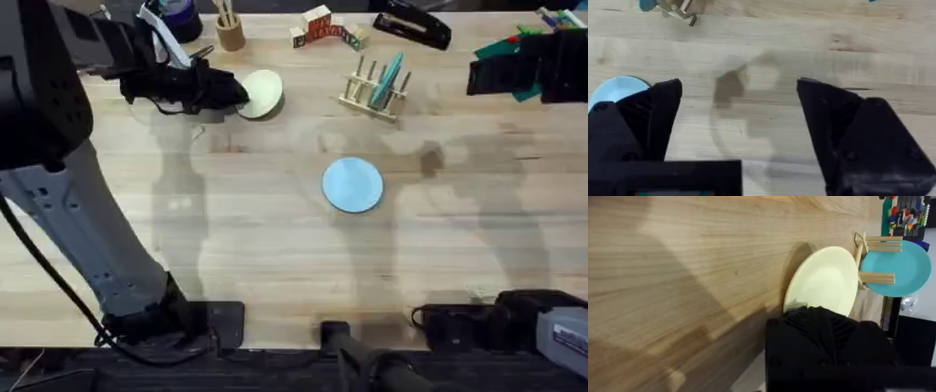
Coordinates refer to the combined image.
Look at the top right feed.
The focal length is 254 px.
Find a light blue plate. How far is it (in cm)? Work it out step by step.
Pixel: (616, 90)
Edges: (589, 99), (641, 79)
Size in the image = √((641 − 589)² + (99 − 79)²) = 56 px
Real size ≈ 8.9 cm
Depth = focal length × real size / size in the image = 254 × 8.9 / 56 = 40.4 cm
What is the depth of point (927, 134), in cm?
38.6
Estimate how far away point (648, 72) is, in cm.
40.7
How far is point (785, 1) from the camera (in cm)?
40.2
